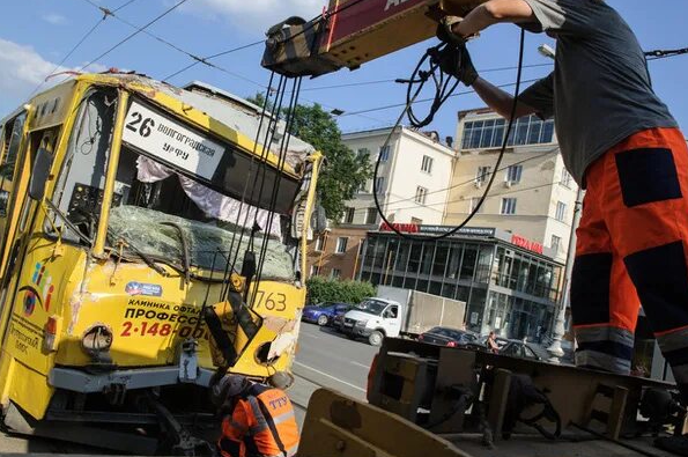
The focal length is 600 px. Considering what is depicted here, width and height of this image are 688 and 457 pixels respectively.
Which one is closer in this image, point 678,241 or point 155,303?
point 678,241

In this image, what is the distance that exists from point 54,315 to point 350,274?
139 feet

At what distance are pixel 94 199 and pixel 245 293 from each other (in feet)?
4.85

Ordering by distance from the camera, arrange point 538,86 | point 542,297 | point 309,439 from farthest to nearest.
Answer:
1. point 542,297
2. point 538,86
3. point 309,439

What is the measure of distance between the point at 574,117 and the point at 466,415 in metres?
1.26

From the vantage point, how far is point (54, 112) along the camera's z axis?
5532 millimetres

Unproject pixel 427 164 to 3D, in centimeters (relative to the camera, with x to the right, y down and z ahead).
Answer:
(671, -516, 4906)

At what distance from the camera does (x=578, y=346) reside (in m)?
2.72

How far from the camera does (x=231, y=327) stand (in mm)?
5181

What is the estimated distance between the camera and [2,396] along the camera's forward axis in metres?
4.62

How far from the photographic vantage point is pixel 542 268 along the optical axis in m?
41.0

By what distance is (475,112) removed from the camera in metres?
48.3

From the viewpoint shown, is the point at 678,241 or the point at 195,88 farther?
the point at 195,88

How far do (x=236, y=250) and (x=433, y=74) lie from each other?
302cm

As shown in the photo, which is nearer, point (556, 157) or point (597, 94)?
point (597, 94)

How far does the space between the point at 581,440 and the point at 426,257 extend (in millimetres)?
40258

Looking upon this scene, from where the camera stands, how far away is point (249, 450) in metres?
4.10

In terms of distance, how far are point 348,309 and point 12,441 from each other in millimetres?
26617

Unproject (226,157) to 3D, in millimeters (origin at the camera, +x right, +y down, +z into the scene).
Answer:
(-1146, -684, 5783)

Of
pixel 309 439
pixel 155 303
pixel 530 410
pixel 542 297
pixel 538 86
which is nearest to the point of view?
pixel 309 439

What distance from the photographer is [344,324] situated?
2695 centimetres

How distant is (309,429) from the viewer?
5.63 ft

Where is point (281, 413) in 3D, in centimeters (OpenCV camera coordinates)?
(-43, 128, 417)
